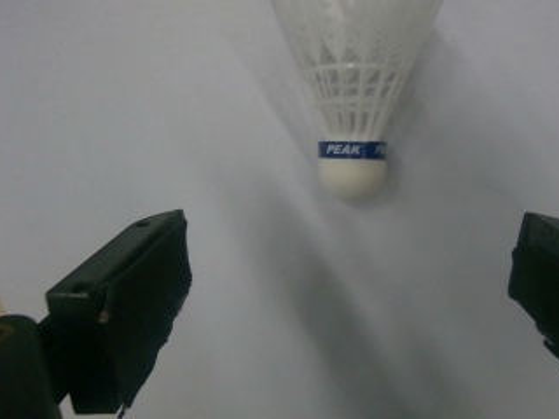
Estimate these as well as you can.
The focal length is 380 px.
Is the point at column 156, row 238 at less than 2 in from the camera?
No

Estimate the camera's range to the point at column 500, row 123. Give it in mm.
151 mm

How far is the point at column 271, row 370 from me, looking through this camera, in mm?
152 mm

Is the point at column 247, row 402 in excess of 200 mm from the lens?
No

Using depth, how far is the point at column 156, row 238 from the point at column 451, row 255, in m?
0.117 m

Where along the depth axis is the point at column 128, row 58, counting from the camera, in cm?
17.3 cm

